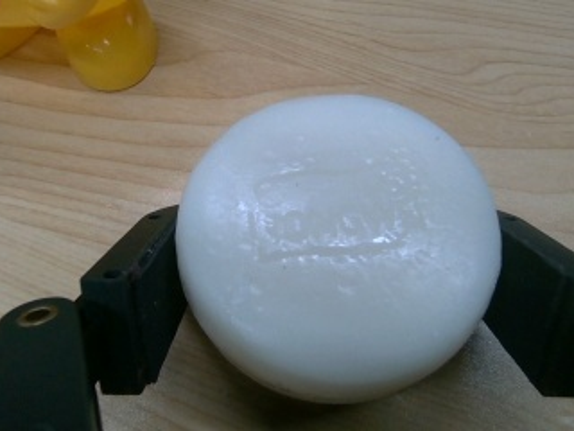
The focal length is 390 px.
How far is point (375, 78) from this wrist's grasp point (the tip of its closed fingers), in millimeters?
65

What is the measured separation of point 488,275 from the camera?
0.068 meters

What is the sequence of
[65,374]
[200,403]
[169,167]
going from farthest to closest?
[169,167]
[200,403]
[65,374]

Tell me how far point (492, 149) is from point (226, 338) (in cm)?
10.5

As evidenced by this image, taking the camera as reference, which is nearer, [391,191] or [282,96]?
[391,191]

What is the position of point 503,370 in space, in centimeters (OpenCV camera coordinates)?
(5.3, 3.8, 9.4)

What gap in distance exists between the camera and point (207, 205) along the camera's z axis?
72 mm

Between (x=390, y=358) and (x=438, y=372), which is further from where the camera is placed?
(x=438, y=372)

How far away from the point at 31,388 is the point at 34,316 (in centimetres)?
1.7

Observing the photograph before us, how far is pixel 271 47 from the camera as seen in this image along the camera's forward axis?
146 millimetres

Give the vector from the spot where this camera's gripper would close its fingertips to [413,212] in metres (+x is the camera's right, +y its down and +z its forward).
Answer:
(0.012, -0.007, -0.043)

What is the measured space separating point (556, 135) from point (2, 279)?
17.3 cm

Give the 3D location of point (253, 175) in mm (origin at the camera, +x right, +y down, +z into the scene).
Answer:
(-6, -8, 73)

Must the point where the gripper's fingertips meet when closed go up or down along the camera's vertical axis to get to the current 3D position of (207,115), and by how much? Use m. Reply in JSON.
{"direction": "up", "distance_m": 0.040}

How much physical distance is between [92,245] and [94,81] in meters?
0.060

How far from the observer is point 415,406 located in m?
0.091

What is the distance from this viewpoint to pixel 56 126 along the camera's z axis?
0.432 feet

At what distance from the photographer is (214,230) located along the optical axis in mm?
69

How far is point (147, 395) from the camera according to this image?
9.4 cm

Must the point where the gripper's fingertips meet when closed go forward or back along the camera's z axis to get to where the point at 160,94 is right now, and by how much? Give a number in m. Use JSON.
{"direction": "forward", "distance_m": 0.025}

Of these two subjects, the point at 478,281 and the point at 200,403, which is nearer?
the point at 478,281

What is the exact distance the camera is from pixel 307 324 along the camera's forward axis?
6.1cm

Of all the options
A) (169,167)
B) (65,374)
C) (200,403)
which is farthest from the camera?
(169,167)

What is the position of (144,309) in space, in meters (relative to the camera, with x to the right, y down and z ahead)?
(-0.025, 0.017, 0.069)

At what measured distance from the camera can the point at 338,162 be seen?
0.073 m

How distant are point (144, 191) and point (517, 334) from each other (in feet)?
0.340
